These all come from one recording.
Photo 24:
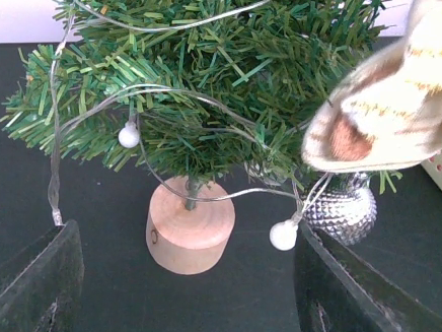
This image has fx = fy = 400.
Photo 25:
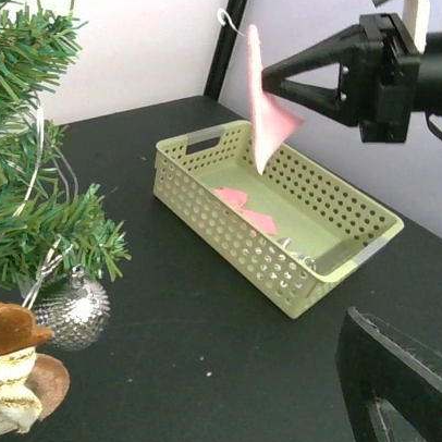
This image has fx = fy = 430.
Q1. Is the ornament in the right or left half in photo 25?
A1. left

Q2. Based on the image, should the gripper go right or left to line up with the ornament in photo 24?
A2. left

